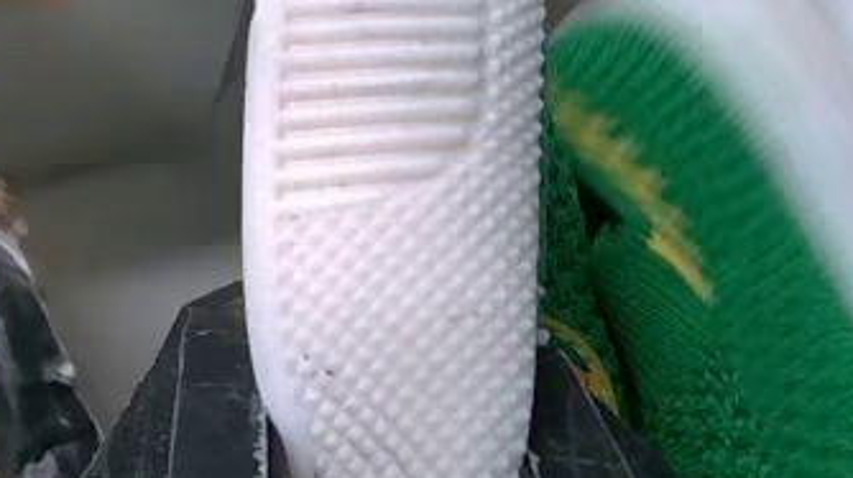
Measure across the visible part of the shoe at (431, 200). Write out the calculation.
Real size: about 2.1 cm
Opposite edges: (243, 193), (537, 204)
Size in the image = sqrt((537 - 243)^2 + (204 - 193)^2) = 294 px
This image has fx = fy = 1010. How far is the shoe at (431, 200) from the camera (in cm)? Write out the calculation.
Distance = focal length * real size / size in the image = 1010 * 2.1 / 294 = 7.2 cm
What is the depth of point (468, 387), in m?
0.066
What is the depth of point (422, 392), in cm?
6.5
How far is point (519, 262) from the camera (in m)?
0.069
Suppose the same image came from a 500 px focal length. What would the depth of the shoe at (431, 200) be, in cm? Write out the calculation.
Distance = focal length * real size / size in the image = 500 * 2.1 / 294 = 3.6 cm
